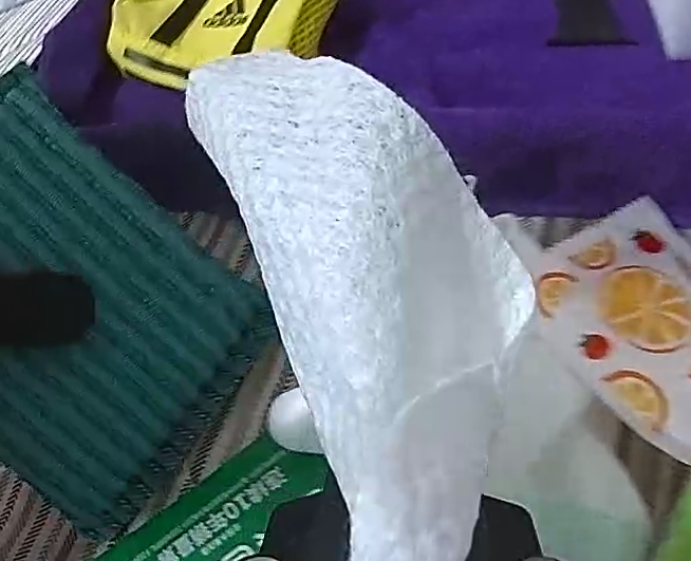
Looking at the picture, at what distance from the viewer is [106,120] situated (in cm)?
28.1

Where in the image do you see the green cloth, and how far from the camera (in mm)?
[149,348], 176 mm

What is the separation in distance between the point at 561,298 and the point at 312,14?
0.149m

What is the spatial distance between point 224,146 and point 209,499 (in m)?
0.102

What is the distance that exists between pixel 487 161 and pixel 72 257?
0.119m

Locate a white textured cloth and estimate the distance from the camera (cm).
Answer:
[375, 251], 9.0 cm

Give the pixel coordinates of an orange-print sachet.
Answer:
[652, 314]

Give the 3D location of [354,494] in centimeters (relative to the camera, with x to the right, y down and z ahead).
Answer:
(0.1, 2.9, 8.4)

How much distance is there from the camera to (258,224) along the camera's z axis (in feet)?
0.332

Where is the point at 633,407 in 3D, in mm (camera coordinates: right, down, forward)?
(73, 33, 152)

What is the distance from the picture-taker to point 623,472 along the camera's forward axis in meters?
0.144

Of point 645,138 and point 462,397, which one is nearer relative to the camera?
point 462,397

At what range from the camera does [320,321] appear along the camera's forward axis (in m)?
0.092

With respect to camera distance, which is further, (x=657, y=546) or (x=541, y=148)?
(x=541, y=148)

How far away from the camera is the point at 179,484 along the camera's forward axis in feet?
0.579

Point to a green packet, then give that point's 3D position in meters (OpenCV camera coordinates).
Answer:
(198, 535), at (-0.040, 0.067, 0.160)

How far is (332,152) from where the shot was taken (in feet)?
0.317

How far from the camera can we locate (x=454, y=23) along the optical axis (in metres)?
0.253

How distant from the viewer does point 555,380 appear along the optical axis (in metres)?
0.162

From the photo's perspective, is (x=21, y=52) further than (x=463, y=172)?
Yes

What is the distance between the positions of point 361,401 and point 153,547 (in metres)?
0.108
